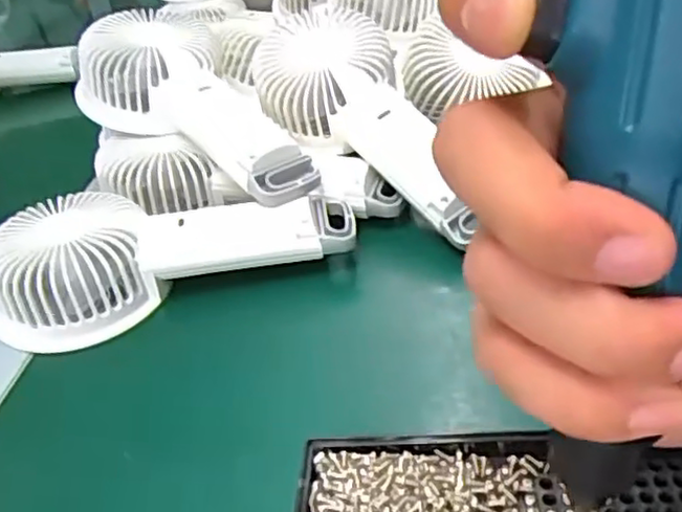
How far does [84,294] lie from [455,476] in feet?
0.628

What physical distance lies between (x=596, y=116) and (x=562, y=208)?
0.021 m

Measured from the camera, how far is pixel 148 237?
34.0 centimetres

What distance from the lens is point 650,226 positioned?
0.125m

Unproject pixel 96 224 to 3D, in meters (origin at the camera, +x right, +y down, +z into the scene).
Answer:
(-0.117, -0.015, 0.341)

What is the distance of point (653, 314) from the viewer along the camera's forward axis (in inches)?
5.21

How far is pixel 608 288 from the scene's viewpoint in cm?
13.3

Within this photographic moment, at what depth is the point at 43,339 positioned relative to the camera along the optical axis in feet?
1.088

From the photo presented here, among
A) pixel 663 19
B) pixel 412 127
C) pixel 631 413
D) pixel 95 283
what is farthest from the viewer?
pixel 412 127

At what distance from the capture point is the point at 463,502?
23.0 cm

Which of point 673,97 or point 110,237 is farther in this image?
point 110,237

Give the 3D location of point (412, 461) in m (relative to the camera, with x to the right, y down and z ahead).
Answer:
(0.024, 0.069, 0.240)

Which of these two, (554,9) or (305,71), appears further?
(305,71)

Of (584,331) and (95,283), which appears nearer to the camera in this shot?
(584,331)

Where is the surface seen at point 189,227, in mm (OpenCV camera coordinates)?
(-75, -14, 350)

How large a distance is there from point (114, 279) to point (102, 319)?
0.78 inches

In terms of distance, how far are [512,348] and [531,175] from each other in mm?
39

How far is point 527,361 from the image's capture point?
0.147 metres

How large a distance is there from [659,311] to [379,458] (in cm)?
13.3

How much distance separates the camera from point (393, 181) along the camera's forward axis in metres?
0.372

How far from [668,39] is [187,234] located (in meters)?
0.263

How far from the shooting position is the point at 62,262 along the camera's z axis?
0.330 meters

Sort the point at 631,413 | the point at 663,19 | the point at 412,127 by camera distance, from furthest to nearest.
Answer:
the point at 412,127
the point at 631,413
the point at 663,19
